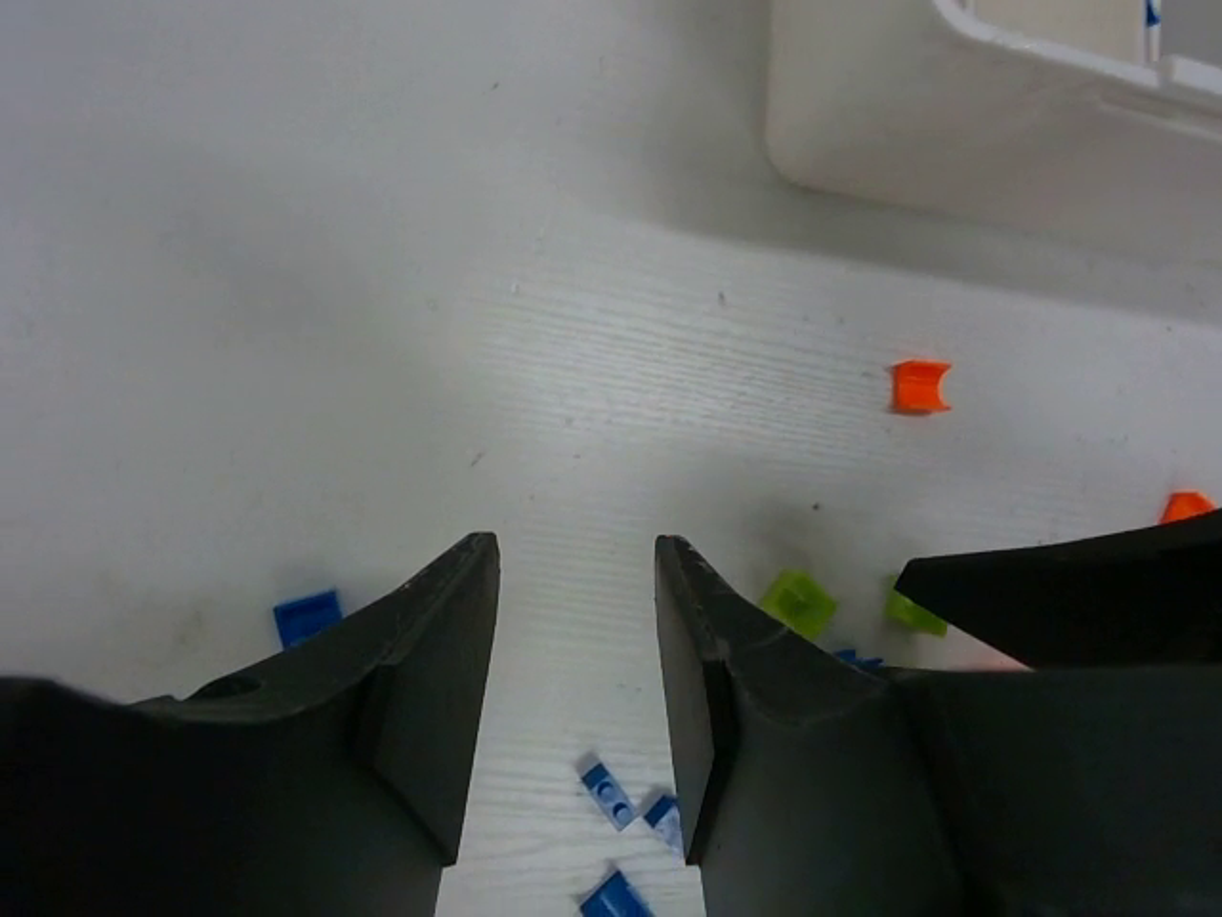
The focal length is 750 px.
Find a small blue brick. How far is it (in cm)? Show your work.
Position in the image: (604, 788)
Opposite edges: (590, 770), (629, 822)
Size in the image = √((629 - 590)² + (822 - 770)²) = 65 px
Physical size ≈ 2.0 cm
Depth = focal length × physical size / size in the image = 750 × 2.0 / 65 = 23.1 cm
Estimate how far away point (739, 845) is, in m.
0.065
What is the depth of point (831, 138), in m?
0.213
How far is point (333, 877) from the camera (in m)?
0.068
